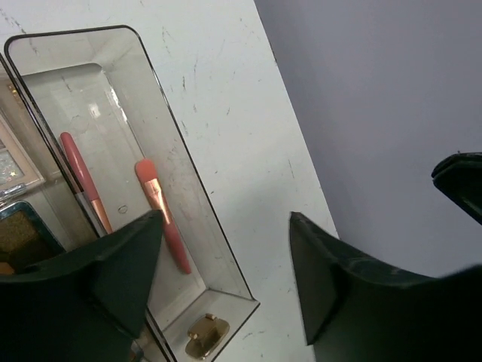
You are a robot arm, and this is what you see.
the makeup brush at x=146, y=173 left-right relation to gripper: left
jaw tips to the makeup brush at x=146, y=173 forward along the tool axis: 8.0 cm
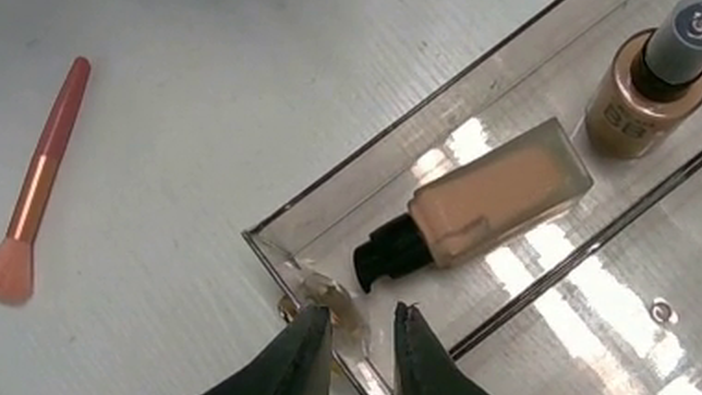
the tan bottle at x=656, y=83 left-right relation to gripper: right
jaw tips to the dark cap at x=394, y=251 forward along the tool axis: 9.9 cm
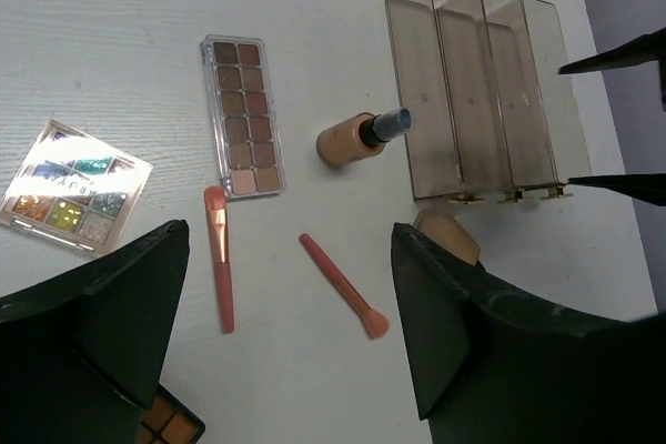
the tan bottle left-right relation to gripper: right
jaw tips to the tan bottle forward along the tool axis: 16.2 cm
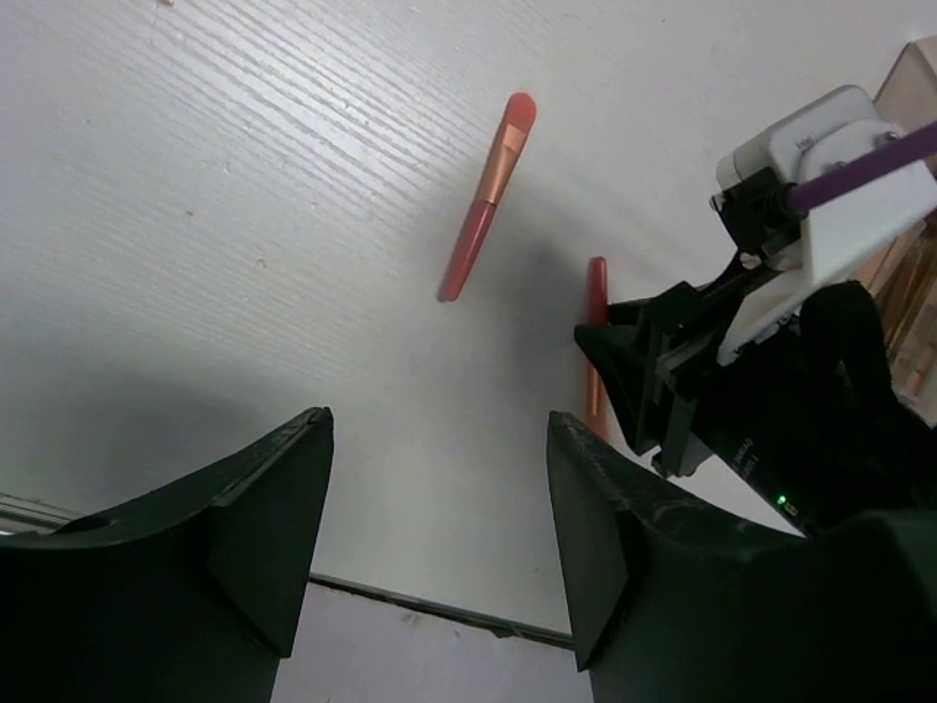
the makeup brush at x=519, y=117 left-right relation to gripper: right
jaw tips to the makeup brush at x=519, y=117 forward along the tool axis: 18.7 cm
